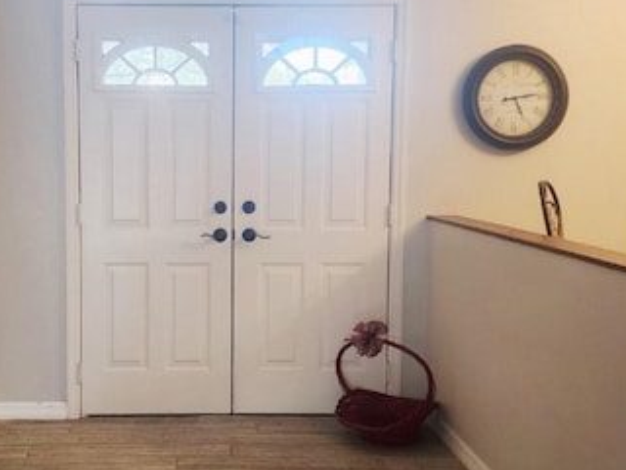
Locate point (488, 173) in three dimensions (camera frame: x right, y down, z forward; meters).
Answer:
(0.88, -0.32, 3.62)

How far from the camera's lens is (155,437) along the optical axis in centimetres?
317

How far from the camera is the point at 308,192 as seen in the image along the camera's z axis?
348 cm

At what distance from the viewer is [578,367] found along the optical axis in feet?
7.60

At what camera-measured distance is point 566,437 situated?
238 cm

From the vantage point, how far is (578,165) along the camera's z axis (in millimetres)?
3666

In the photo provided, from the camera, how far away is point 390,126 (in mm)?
3495

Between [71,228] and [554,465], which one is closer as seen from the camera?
[554,465]

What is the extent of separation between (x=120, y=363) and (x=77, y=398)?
29 cm

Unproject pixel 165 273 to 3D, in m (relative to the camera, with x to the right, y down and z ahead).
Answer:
(-0.77, 0.20, 3.40)

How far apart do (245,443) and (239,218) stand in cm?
111

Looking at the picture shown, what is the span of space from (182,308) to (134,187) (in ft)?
2.23

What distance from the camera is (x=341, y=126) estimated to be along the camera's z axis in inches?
136

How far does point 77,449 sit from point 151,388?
54cm

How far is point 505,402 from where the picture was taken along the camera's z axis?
2805 millimetres

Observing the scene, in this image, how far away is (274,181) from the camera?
136 inches

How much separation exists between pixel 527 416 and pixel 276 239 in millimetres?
1436

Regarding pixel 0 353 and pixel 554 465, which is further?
pixel 0 353

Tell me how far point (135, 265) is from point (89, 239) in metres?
0.27

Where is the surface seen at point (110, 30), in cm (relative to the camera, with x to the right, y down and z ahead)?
(-101, -102, 320)
